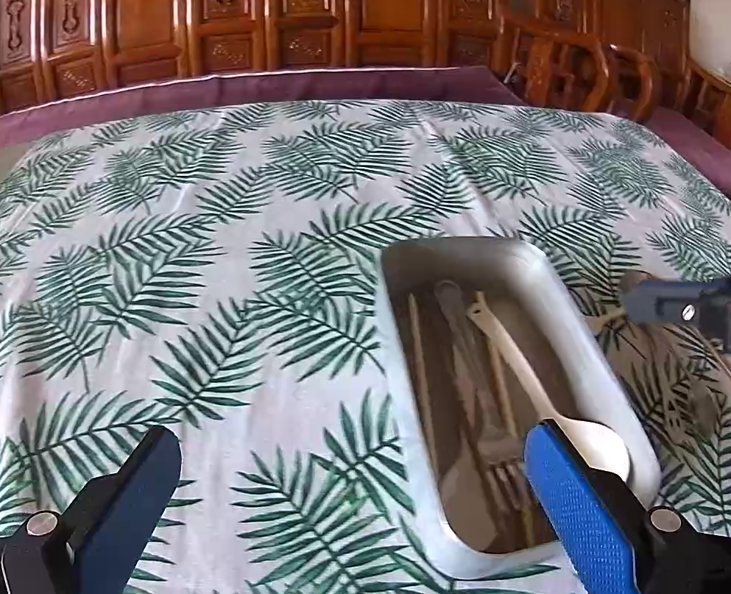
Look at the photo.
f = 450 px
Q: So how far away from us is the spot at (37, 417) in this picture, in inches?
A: 9.4
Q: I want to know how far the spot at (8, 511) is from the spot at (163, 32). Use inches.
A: 50.0
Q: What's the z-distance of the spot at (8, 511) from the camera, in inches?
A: 7.4
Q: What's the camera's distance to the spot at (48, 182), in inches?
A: 18.1
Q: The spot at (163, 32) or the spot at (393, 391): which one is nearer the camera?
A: spot at (393, 391)
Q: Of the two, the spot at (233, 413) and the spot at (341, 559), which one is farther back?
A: spot at (233, 413)
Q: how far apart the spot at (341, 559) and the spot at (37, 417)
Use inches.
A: 8.6
